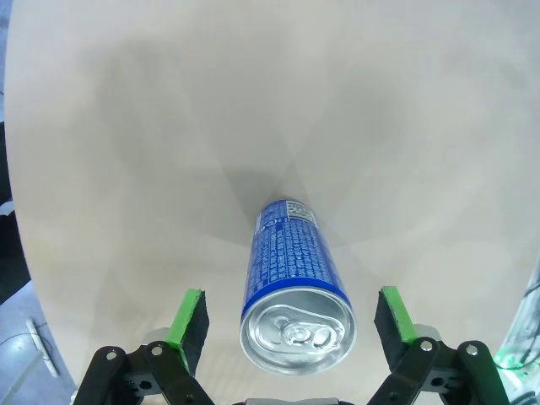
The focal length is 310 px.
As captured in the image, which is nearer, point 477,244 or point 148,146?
point 148,146

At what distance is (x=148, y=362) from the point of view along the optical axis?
0.283 ft

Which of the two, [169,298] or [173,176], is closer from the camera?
[173,176]

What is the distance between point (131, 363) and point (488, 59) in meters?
0.329

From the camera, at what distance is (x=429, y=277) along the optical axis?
0.864 ft

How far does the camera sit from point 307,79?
21.4 centimetres

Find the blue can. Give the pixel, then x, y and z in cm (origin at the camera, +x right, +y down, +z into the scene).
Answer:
[291, 262], at (1.1, 2.5, 13.9)

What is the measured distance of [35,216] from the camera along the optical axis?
0.817 feet

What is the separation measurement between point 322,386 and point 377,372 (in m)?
0.065

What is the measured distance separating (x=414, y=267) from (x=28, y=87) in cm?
40.6

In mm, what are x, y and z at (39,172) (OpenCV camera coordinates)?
(-221, -35, 236)

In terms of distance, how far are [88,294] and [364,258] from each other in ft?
0.909

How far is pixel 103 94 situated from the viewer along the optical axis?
0.710ft

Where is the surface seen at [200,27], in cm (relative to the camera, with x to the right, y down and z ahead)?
(-5.2, -13.8, 20.2)

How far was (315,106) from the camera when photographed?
220 millimetres

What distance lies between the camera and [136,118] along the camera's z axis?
0.223m

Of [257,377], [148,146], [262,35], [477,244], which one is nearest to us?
[262,35]

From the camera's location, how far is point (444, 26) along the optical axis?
196 mm
